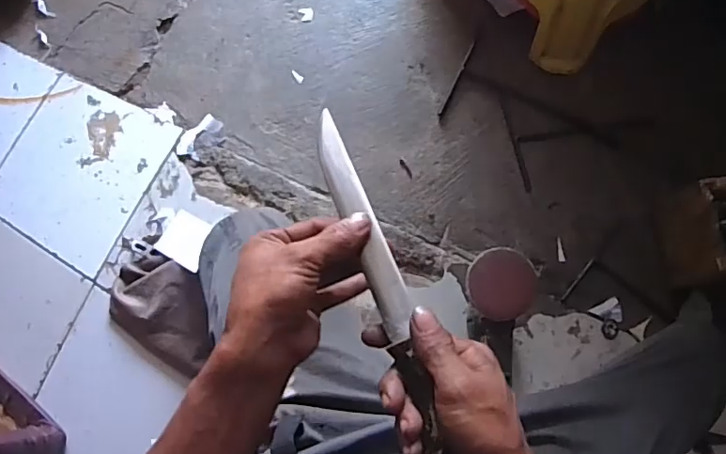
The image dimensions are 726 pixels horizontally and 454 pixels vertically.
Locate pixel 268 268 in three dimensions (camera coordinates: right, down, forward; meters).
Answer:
(-0.063, 0.028, 0.380)

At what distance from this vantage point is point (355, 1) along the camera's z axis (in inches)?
39.41

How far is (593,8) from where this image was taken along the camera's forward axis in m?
0.816

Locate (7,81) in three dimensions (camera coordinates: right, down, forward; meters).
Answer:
(-0.683, -0.270, 0.931)

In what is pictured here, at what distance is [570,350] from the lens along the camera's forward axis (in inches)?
32.43

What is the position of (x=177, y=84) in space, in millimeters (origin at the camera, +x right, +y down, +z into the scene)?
(-320, -243, 939)

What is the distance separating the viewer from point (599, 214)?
0.909m

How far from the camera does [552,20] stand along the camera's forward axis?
863 mm

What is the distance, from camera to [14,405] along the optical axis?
29.40 inches

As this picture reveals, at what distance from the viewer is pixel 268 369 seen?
1.223 feet

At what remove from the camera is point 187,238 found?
2.814 ft

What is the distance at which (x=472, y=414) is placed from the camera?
0.346m
